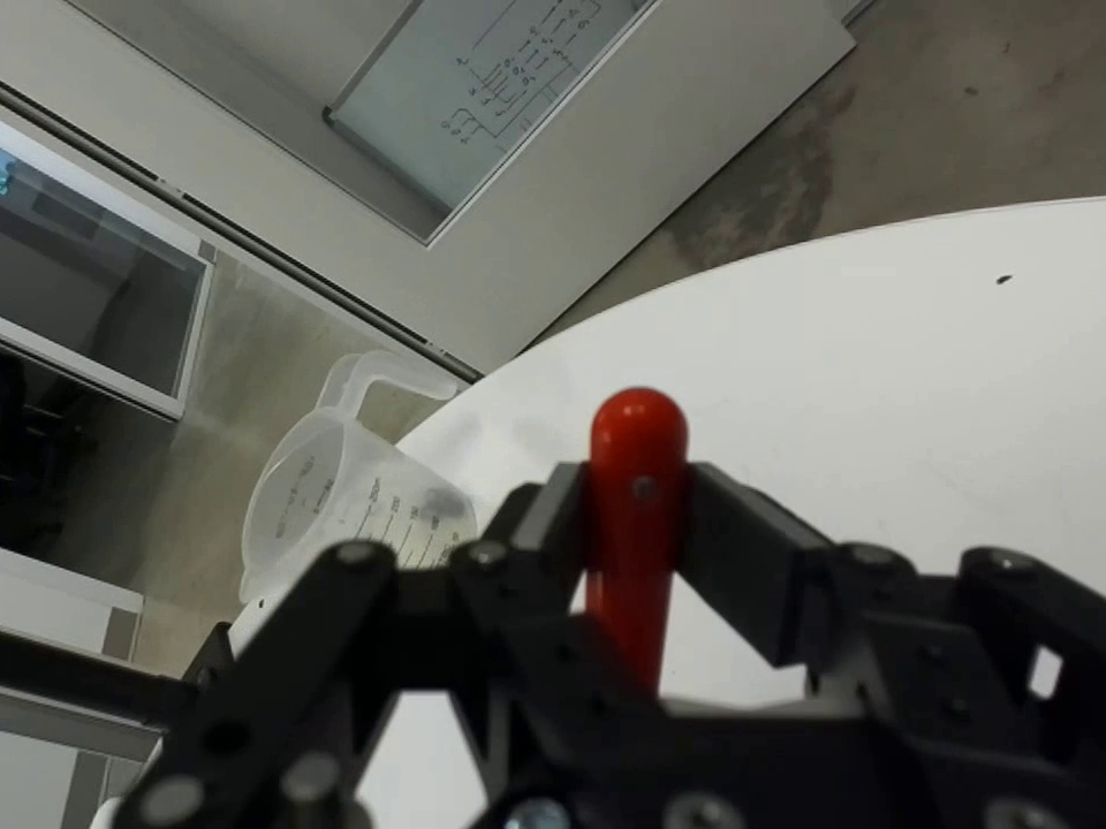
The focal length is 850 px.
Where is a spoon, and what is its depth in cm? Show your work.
Pixel: (639, 432)
Edges: (591, 539), (680, 541)
Size in the image = sqrt((680 - 591)^2 + (541 - 539)^2) = 89 px
True size: about 1.6 cm
Depth = focal length * true size / size in the image = 850 * 1.6 / 89 = 15.3 cm
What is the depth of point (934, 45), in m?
1.291
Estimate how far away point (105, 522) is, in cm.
395.1
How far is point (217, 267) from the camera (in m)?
4.375
